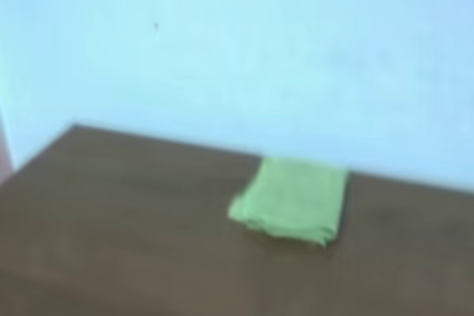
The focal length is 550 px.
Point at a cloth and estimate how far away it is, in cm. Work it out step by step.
Position in the image: (287, 206)
Edges: (246, 190), (340, 207)
Apparent size = √((340 - 246)² + (207 - 190)²) = 96 px
True size ≈ 12.2 cm
Distance from the camera = focal length × true size / apparent size = 550 × 12.2 / 96 = 69.9 cm
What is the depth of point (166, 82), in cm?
86.1
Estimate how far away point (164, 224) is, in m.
0.70
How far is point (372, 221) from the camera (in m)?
0.70
